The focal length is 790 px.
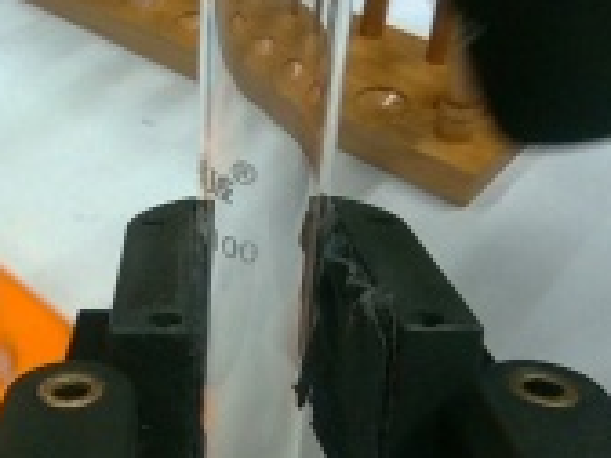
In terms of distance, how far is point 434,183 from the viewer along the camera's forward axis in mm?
281

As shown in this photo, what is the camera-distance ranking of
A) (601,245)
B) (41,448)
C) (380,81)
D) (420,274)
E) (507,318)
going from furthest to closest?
(380,81)
(601,245)
(507,318)
(420,274)
(41,448)

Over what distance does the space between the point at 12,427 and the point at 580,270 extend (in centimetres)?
22.7

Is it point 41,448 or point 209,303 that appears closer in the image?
point 41,448

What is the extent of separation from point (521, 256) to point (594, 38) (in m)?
0.200

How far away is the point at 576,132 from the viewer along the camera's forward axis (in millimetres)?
76

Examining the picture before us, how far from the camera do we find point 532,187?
0.291 meters

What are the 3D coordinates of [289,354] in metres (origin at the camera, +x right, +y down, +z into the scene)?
(-0.002, 0.014, 0.088)

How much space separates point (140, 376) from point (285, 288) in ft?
0.056

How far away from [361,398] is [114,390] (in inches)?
1.00

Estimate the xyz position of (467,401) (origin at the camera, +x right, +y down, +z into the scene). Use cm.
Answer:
(1.5, 1.6, 7.6)

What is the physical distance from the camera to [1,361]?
0.497 ft

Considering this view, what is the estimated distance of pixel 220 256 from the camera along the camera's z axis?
7.9 centimetres

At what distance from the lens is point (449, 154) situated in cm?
27.7

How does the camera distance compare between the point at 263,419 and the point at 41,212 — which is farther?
the point at 41,212

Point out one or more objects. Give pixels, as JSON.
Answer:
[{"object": "bare glass tube", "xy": [267, 256]}]

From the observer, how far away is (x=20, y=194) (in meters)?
0.267

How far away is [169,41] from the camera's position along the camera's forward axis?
325mm
